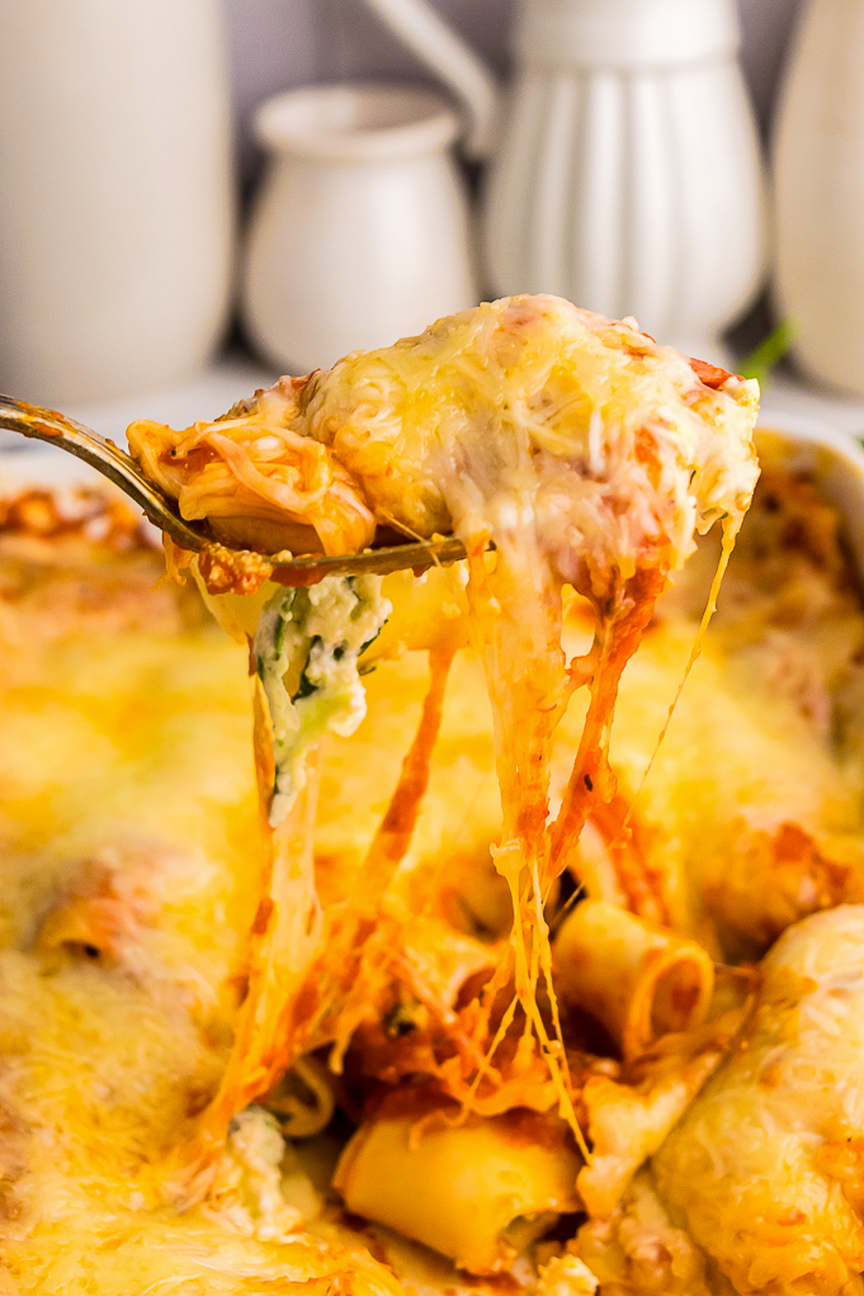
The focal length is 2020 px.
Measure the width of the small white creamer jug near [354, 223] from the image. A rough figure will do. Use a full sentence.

Measured across, the small white creamer jug near [354, 223] comes to 7 cm.

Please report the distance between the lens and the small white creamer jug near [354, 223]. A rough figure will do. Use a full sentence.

The camera is separated from the small white creamer jug near [354, 223] by 61 cm.

